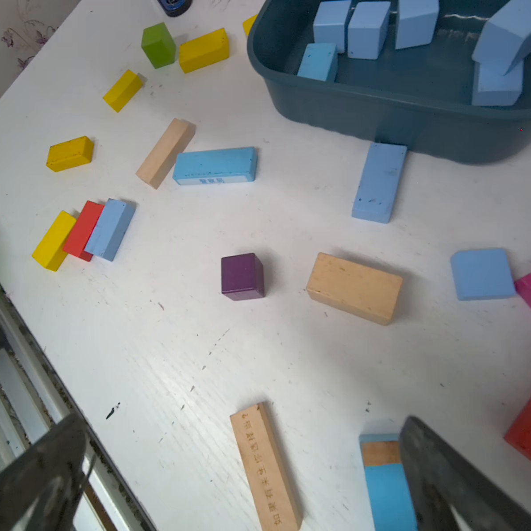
the small cube at (483, 274) left/right of gripper: right
fingertip plane to the small cube at (483, 274) (cm): 12
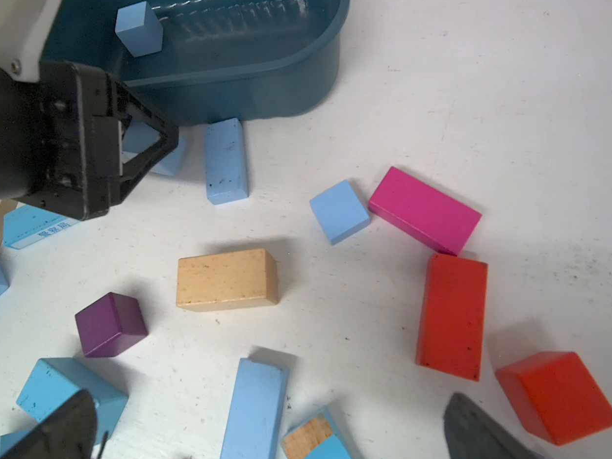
the long brick at (252, 425) left/right of gripper: left
fingertip plane to the long brick at (252, 425) (cm): 6
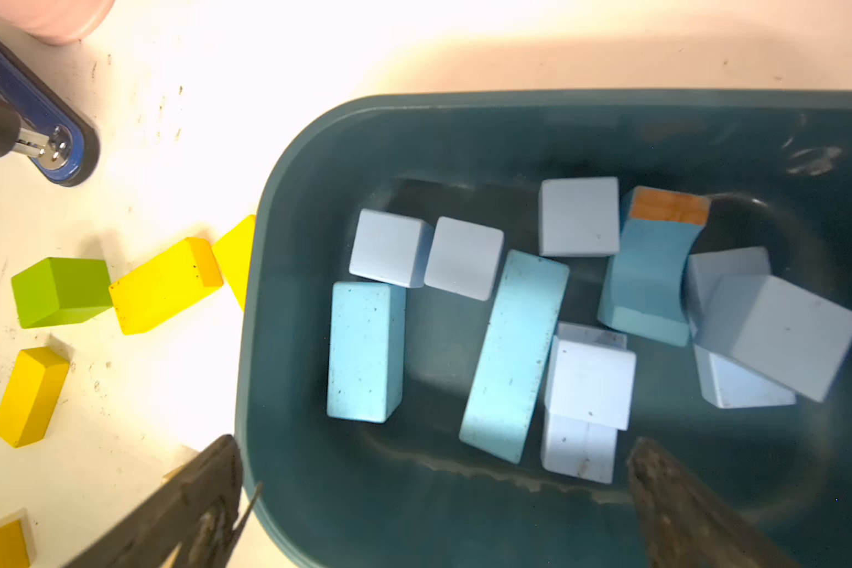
the dark teal bin at (272, 263) left/right of gripper: left
fingertip plane to the dark teal bin at (272, 263) (cm): 7
